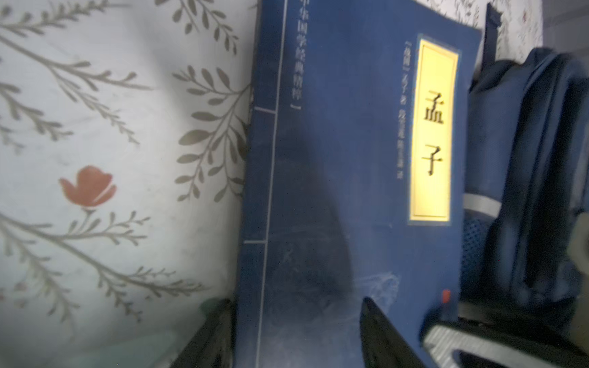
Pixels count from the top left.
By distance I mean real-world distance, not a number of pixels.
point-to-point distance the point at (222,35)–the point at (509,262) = 9 inches
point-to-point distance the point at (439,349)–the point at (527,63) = 8 inches
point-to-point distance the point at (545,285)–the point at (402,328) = 5 inches
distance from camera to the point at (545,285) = 7 inches
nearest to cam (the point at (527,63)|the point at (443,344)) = The point at (443,344)
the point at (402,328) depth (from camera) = 5 inches
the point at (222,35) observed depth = 3 inches
